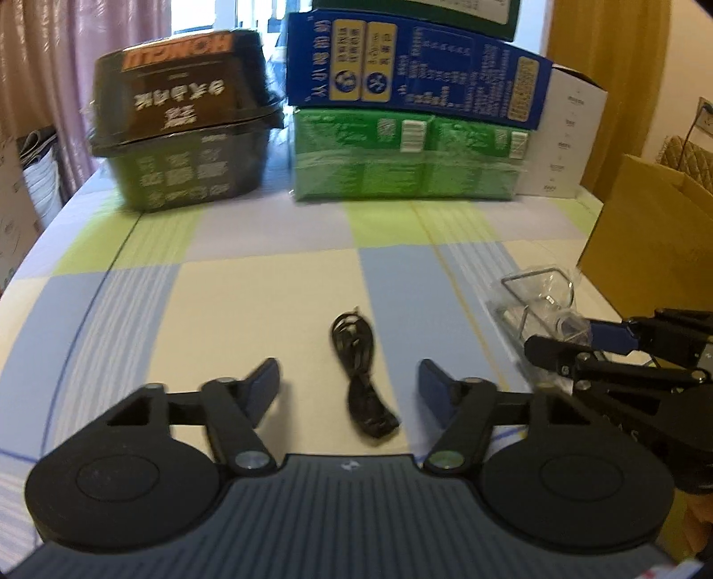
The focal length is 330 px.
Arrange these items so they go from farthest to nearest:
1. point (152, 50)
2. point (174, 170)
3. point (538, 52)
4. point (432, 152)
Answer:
point (538, 52)
point (432, 152)
point (174, 170)
point (152, 50)

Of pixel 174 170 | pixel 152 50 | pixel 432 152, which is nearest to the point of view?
pixel 152 50

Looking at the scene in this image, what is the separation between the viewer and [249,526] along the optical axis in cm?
4.2

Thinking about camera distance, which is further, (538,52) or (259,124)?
(538,52)

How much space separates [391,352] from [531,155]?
0.321m

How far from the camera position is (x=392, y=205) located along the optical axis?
0.329 metres

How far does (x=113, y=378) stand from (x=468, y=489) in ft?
0.663

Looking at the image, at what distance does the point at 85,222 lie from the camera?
279mm

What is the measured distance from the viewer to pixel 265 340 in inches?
7.81

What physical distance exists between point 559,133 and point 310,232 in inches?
13.31

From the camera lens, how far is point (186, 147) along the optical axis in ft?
0.836

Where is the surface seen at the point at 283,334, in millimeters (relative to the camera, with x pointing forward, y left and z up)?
(203, 42, -31)

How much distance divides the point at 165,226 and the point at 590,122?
0.528 meters

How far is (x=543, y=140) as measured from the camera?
33.4cm

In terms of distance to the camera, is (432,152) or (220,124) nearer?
(220,124)

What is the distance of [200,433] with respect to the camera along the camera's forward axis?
0.478 ft

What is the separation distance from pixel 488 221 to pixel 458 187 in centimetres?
4.9

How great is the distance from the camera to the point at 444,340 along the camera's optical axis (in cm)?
20.8

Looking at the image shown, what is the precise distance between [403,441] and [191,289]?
0.576ft

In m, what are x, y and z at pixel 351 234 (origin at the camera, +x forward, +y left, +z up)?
(0.287, -0.001, 0.043)

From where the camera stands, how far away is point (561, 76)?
275 millimetres

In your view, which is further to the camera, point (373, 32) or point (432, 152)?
point (432, 152)

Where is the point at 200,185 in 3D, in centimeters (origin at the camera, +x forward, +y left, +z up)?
(29.3, 14.7, 9.6)
